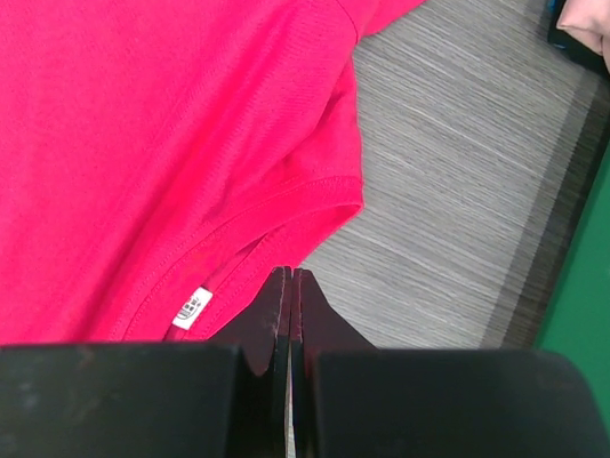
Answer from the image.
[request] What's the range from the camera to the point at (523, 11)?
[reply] 30.6 cm
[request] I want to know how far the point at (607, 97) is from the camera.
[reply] 32.1 cm
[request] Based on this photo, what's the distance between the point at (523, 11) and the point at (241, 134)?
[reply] 21.8 cm
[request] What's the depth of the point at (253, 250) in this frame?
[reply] 26.1 cm
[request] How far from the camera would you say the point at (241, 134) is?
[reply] 25.1 cm
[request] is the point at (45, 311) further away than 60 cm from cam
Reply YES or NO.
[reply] NO
